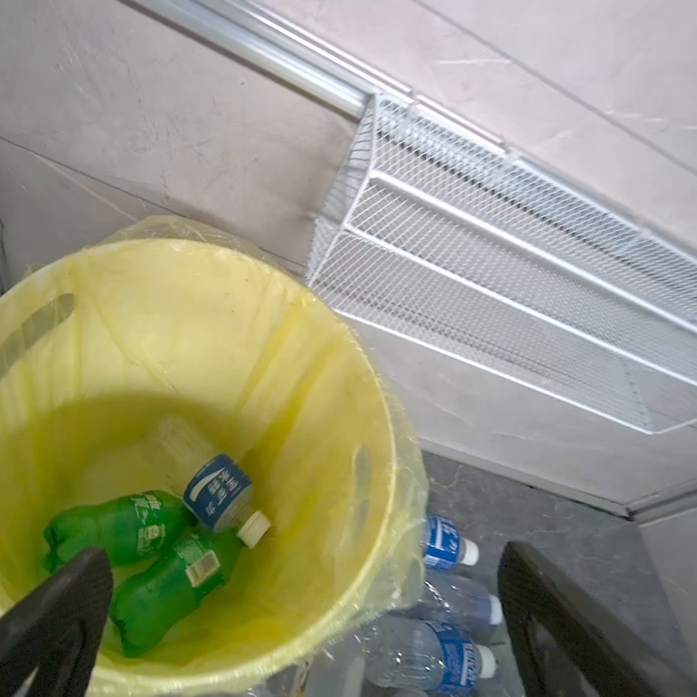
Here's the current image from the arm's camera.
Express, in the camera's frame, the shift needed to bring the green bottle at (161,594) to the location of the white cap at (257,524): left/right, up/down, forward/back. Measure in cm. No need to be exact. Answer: Right: 8cm, up: 5cm and forward: 3cm
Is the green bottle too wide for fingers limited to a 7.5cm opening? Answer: No
